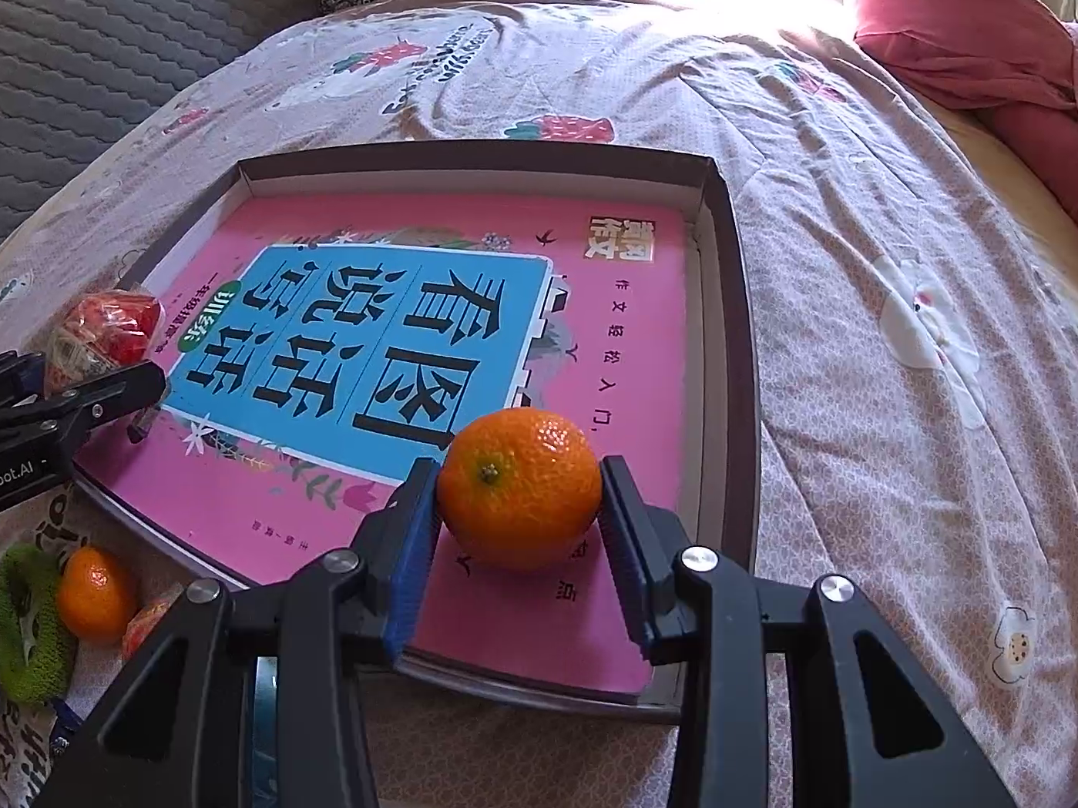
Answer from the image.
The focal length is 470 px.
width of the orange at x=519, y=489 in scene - 3.6 centimeters
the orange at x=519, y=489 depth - 9.6 centimeters
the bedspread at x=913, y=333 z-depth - 15.3 centimeters
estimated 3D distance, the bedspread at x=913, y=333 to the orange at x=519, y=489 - 18.3 centimeters
